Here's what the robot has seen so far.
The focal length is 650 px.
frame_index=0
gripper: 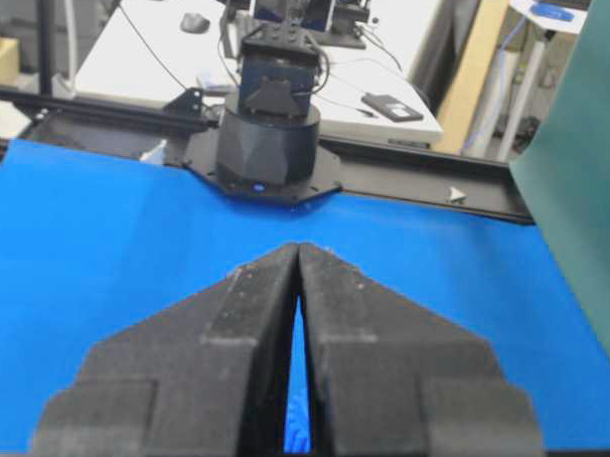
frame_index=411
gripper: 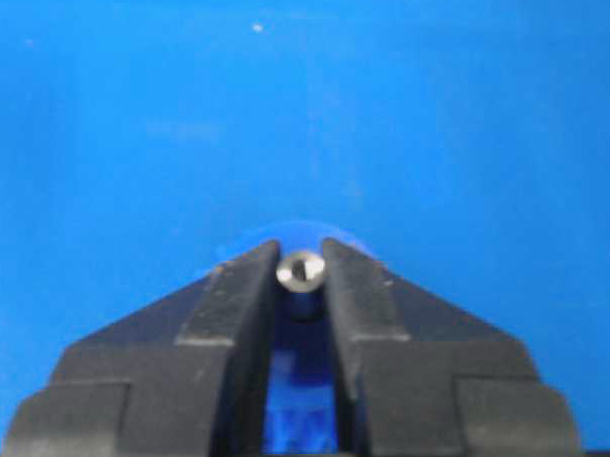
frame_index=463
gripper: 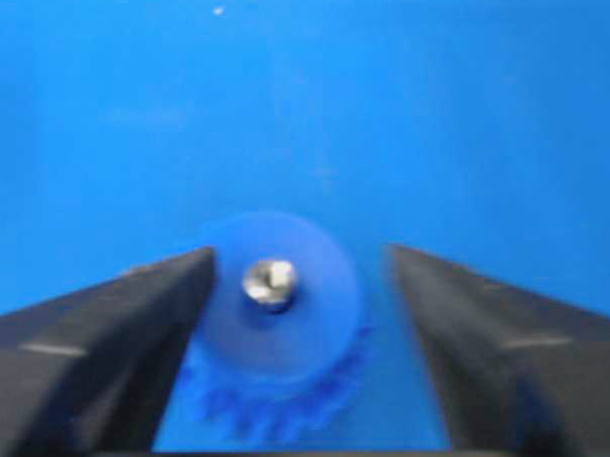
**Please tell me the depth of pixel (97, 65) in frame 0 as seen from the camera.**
about 43.6 in

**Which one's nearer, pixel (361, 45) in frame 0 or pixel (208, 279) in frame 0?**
pixel (208, 279) in frame 0

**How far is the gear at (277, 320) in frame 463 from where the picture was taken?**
about 6.5 in

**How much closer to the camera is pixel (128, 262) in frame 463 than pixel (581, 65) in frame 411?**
2.9 in

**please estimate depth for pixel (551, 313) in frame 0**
about 26.8 in

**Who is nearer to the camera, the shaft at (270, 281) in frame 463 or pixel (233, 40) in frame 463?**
the shaft at (270, 281) in frame 463

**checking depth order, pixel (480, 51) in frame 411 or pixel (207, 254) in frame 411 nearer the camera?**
pixel (207, 254) in frame 411

